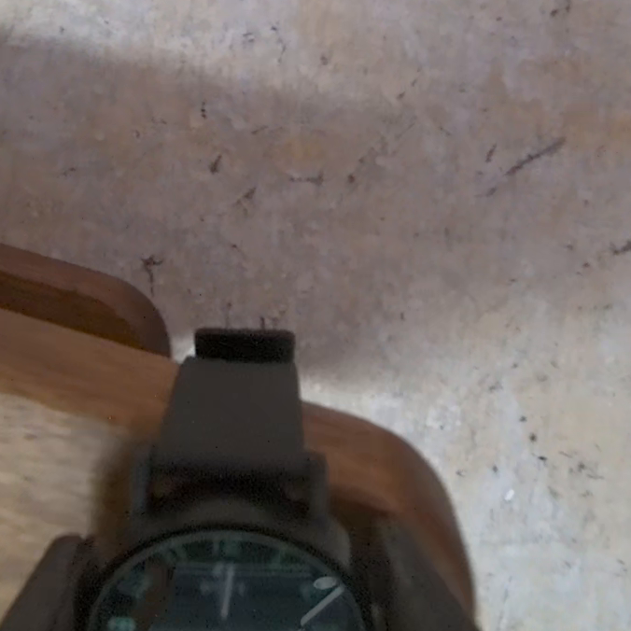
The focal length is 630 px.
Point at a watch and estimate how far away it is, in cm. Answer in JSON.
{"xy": [230, 623], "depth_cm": 8.1}
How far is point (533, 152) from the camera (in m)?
0.18
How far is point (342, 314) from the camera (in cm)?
18.5
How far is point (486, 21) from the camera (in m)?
0.18
